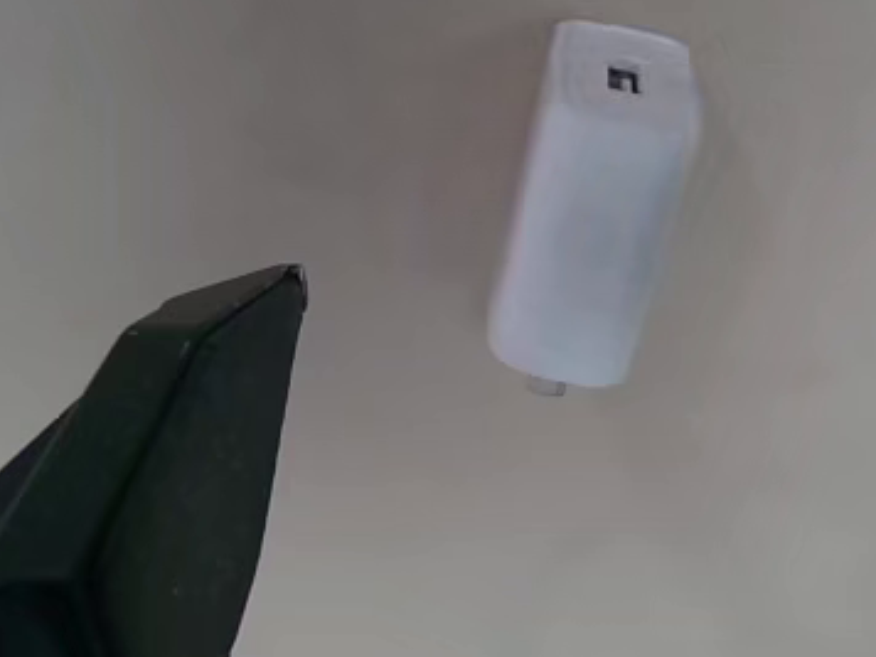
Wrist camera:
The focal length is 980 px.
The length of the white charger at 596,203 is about 0.057 meters.
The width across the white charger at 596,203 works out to 0.022 meters.
